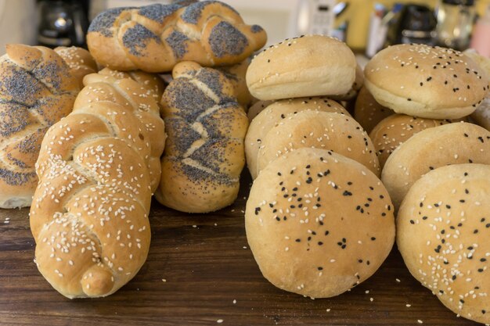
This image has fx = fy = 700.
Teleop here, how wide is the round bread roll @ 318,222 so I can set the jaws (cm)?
10.6 centimetres
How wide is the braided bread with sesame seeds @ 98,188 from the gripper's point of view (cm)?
8.2 centimetres
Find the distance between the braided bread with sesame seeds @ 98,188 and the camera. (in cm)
50.1 centimetres
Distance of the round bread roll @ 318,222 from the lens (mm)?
488 millimetres
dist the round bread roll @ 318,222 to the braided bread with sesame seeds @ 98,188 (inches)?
6.3 inches
